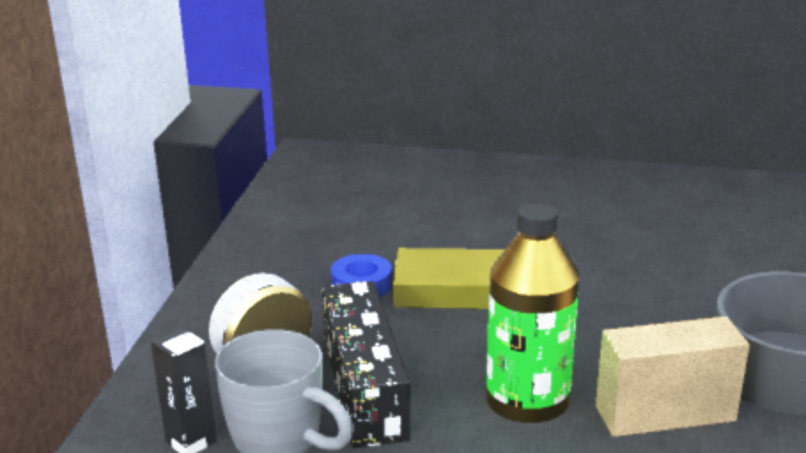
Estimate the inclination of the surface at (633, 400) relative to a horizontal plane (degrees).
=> 90°.
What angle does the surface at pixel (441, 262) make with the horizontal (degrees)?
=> 0°.
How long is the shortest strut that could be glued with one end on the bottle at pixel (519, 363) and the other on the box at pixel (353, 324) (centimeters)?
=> 7 centimetres.
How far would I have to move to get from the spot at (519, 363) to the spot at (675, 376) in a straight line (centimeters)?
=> 12 centimetres.
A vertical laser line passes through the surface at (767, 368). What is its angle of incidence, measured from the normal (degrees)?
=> 85°.
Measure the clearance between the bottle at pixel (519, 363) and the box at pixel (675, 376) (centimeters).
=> 2 centimetres.
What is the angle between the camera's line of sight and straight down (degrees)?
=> 63°.
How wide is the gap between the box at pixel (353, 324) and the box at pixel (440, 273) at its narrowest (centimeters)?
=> 5 centimetres.
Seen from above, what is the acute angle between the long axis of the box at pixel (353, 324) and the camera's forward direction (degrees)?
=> 11°.
